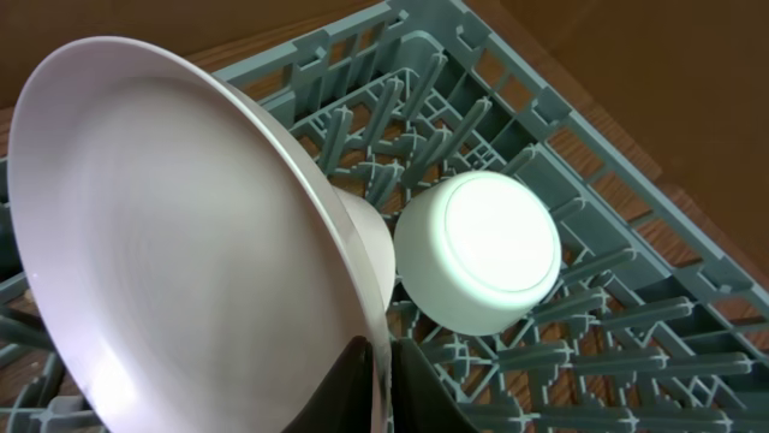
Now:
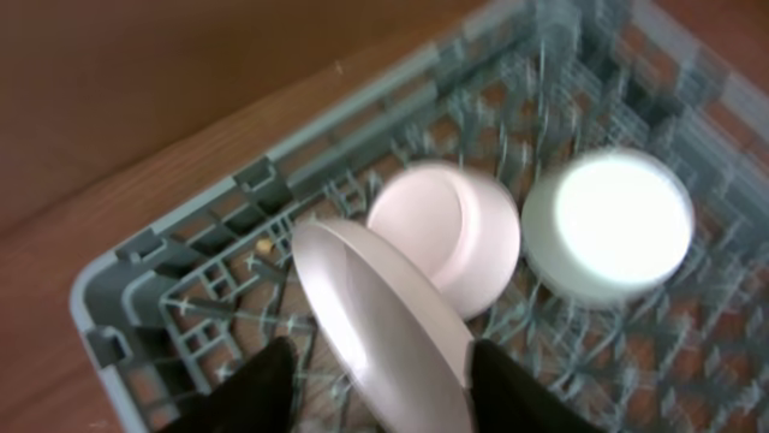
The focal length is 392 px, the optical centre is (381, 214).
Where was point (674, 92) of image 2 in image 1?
[526, 125]
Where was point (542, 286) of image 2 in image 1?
[420, 320]
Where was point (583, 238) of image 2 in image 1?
[462, 263]
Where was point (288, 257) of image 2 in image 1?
hidden
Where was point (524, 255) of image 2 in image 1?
[396, 289]
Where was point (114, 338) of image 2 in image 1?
out of view
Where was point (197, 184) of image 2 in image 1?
out of view
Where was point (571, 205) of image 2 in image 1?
[447, 225]
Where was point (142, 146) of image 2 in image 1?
out of view
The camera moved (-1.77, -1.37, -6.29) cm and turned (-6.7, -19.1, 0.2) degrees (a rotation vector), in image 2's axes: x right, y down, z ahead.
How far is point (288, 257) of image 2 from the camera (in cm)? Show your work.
Match in image 1: hidden, so can't triangulate
Depth ≈ 35.6 cm
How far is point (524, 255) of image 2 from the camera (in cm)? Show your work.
Match in image 1: (396, 289)
Lens distortion: small
Corrected for the turn = (396, 289) rotated by (6.7, 19.1, -0.2) degrees = (533, 245)
Parallax in y = 245 - 255 = -10 px
Pixels from centre = 245 - 214 = 31 px
Depth = (focal length × move down - pixels from centre × move ahead) / parallax = (392 × (-1.37) - 31 × (-6.29)) / (-10) = (-537.04 - (-194.99)) / (-10) = -342.05 / (-10) = 34.2 cm
